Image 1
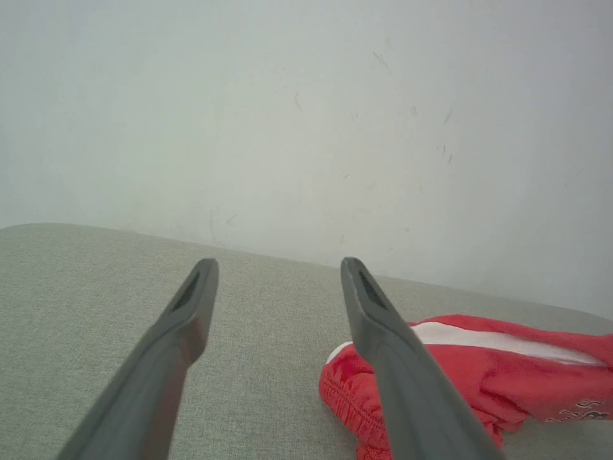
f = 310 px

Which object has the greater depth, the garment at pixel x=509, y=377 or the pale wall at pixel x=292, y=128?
the pale wall
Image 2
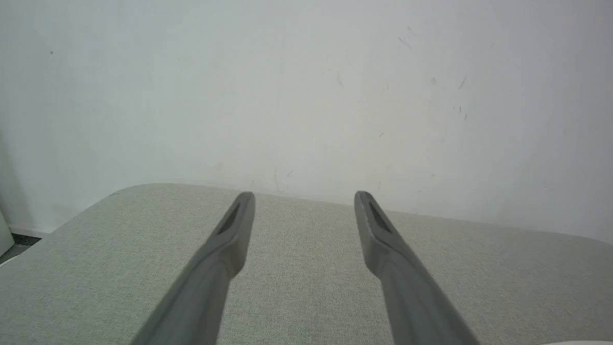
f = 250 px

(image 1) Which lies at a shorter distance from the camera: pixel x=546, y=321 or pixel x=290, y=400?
pixel x=290, y=400
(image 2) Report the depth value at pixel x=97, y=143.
645 mm
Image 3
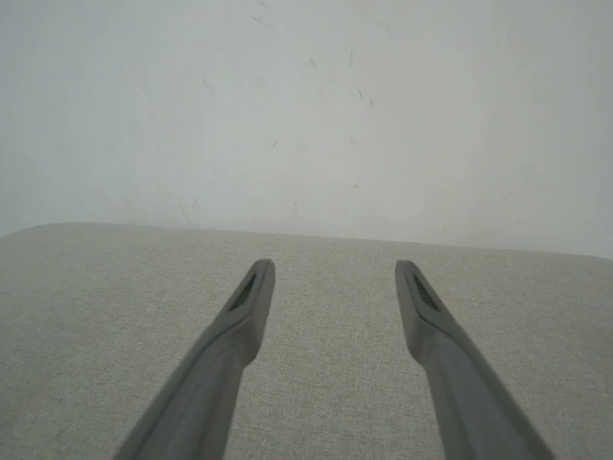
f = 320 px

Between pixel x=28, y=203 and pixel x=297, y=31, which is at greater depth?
pixel x=28, y=203
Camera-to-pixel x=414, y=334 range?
86 mm
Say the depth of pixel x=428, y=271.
391 mm
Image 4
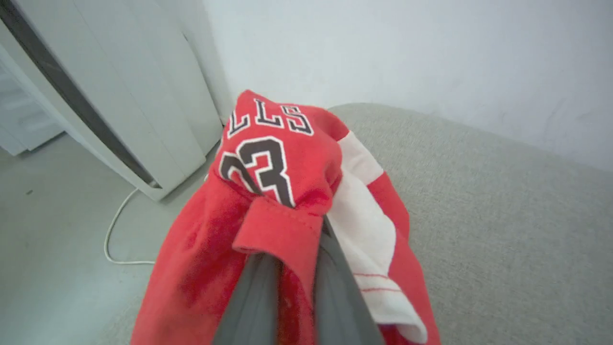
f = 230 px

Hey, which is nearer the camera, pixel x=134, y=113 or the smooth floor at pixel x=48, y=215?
pixel x=134, y=113
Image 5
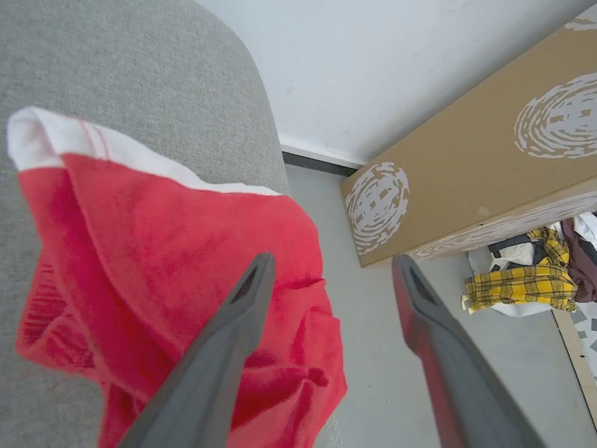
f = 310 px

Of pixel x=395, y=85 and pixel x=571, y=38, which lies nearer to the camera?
pixel x=571, y=38
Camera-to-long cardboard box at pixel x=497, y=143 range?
517 mm
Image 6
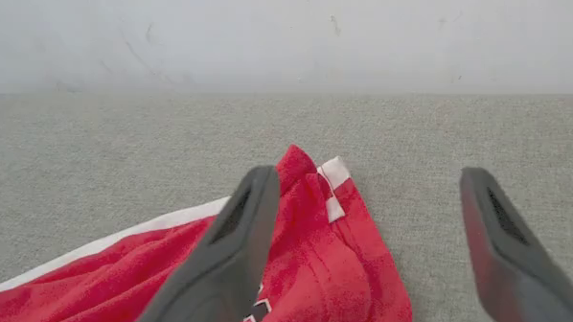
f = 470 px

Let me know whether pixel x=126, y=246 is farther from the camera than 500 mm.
no
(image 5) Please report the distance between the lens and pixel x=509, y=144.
499 mm
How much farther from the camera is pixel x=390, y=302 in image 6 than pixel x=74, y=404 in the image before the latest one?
61 mm
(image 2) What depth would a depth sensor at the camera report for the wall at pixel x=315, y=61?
539 mm
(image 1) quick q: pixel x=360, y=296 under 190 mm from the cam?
yes
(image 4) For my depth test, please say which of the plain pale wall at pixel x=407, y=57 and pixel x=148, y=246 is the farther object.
pixel x=148, y=246
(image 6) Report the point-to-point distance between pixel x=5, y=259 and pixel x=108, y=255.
80 mm
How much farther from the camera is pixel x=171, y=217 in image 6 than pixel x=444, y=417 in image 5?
206 mm
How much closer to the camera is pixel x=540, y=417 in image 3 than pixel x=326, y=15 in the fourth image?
221 mm
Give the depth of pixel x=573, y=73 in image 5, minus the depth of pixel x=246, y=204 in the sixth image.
325 mm
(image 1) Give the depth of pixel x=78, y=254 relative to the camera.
371 mm
